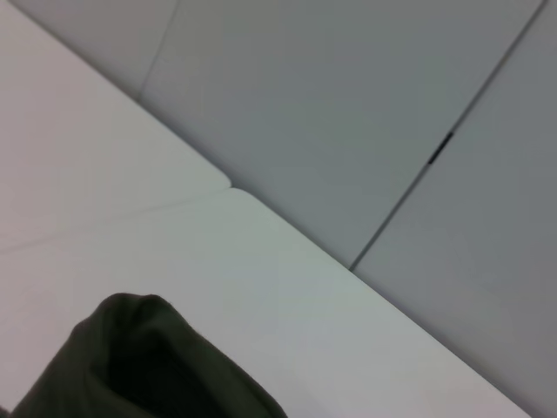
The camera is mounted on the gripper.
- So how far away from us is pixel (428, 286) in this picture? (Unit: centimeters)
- 63.3 centimeters
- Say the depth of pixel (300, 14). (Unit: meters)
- 0.629 meters
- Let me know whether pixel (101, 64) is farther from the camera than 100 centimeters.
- No
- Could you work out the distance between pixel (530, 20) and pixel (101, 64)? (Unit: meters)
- 0.560 meters
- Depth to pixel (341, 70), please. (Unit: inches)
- 24.5 inches
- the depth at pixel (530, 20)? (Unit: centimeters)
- 53.3 centimeters
